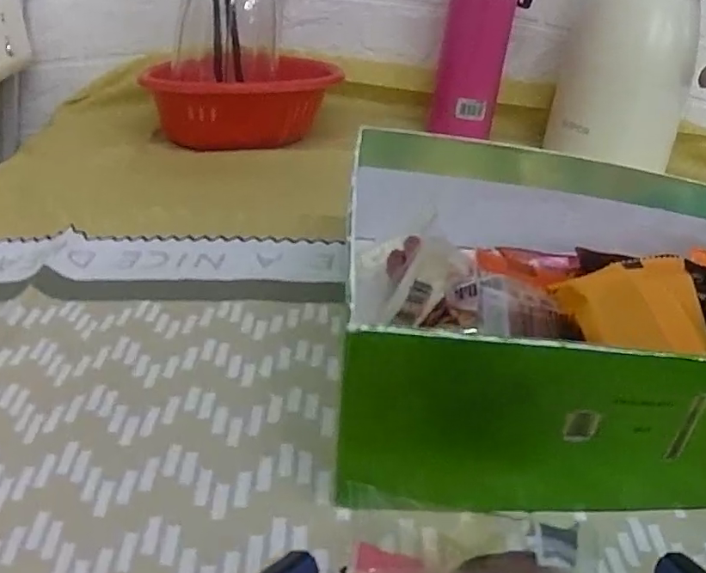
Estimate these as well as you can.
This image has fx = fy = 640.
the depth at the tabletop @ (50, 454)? 8.4 inches
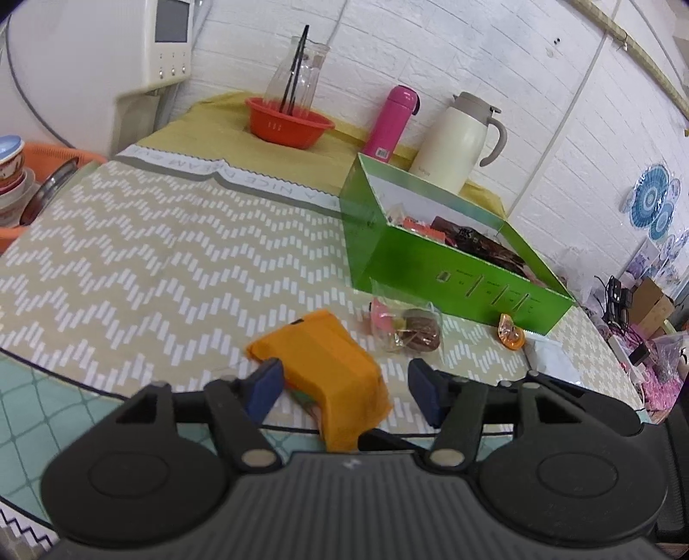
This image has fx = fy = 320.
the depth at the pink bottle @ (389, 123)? 24.8 inches
